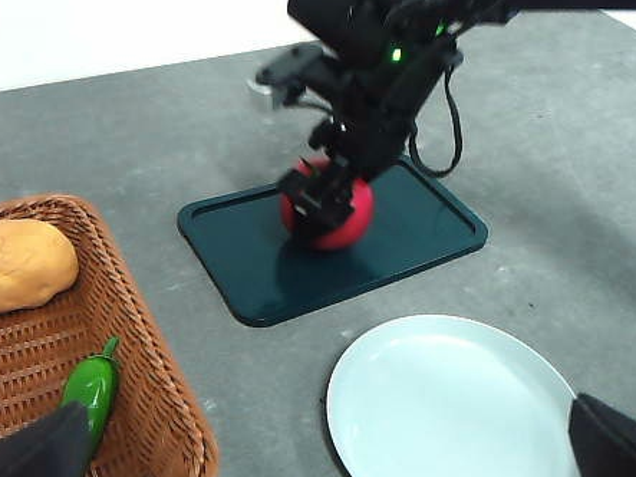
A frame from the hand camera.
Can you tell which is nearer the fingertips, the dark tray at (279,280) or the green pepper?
the green pepper

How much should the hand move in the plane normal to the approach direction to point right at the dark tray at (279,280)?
1.8 inches left, then 5.6 inches down

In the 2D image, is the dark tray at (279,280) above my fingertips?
yes

